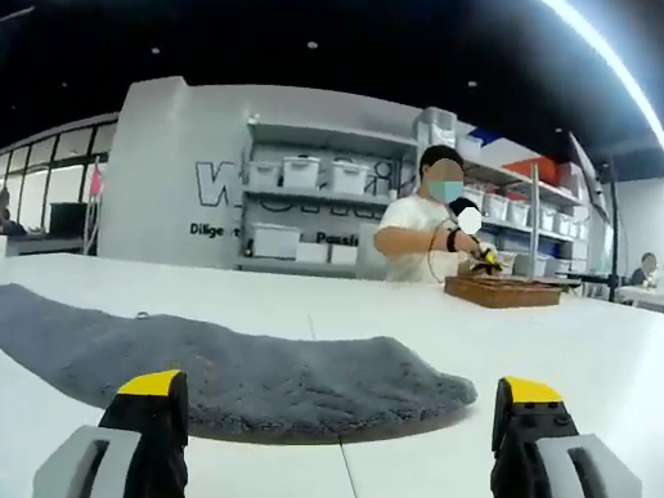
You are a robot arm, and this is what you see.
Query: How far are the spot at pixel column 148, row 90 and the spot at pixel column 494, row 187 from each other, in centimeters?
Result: 434.6 cm
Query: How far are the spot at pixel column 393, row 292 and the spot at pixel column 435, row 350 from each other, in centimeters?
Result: 47.1 cm
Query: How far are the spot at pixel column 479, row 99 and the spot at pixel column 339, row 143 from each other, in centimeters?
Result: 185.2 cm
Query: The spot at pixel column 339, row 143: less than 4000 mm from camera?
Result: Yes
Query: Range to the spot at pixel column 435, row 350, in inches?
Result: 13.0 in
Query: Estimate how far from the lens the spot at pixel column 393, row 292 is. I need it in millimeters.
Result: 799 mm
